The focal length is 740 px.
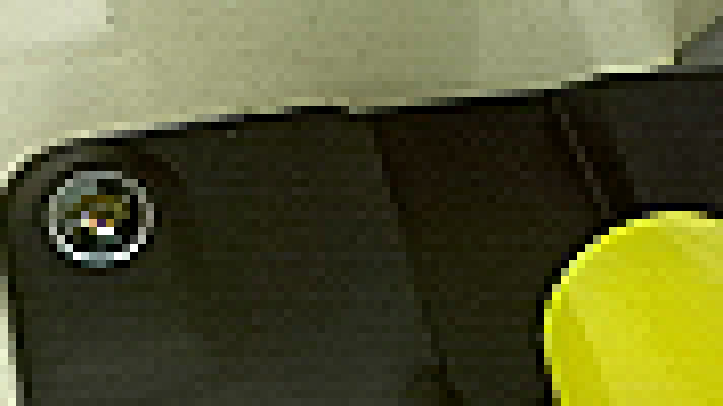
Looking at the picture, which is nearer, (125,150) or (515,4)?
(125,150)

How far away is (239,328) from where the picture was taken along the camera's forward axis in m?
0.446

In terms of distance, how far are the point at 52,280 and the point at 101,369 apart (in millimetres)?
57

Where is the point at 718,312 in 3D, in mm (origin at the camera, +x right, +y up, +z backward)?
(71, -22, -138)

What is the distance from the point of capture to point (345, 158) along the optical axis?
19.17 inches

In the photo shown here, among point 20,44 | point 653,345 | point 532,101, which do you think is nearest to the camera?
point 653,345

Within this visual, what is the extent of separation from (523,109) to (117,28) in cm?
43.8

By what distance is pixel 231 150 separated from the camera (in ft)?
1.571

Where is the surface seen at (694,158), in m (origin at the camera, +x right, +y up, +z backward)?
(0.267, 0.036, -0.560)

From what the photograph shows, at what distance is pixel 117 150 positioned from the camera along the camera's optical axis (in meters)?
0.463

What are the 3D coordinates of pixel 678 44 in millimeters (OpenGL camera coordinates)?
(435, 219, -963)

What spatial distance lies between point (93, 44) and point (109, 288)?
417mm

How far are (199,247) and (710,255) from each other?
0.347m

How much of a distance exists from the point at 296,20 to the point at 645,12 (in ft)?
1.565

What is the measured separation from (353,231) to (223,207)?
80 mm

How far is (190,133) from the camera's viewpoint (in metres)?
0.477

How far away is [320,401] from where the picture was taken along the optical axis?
434 mm

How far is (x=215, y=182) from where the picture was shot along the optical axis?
471 mm

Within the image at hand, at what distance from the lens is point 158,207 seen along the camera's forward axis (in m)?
0.459

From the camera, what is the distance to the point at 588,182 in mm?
568

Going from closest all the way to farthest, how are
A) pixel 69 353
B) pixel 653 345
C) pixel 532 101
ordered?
pixel 653 345
pixel 69 353
pixel 532 101

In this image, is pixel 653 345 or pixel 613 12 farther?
pixel 613 12
